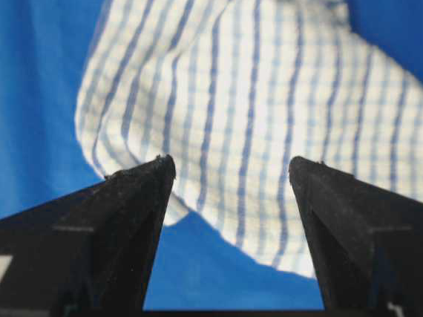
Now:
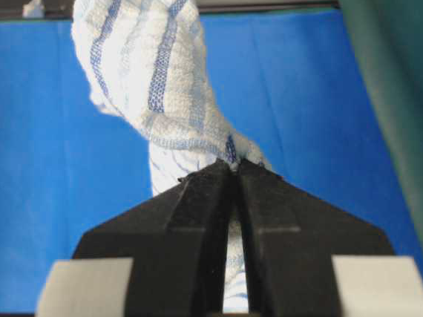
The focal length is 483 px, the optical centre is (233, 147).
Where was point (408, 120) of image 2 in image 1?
out of view
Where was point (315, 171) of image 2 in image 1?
out of view
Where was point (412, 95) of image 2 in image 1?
out of view
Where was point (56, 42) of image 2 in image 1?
out of view
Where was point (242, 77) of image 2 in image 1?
out of view
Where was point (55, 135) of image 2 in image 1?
out of view
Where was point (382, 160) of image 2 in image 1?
out of view
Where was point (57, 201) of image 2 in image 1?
out of view
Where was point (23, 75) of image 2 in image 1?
out of view
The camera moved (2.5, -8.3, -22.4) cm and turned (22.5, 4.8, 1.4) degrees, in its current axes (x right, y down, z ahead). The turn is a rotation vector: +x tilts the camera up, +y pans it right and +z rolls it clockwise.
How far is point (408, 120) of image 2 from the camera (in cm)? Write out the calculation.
In image 1: out of view, so can't triangulate
Depth by eye ≈ 63.6 cm
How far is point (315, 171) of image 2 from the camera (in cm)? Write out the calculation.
In image 1: out of view, so can't triangulate
Depth by eye ≈ 63.4 cm
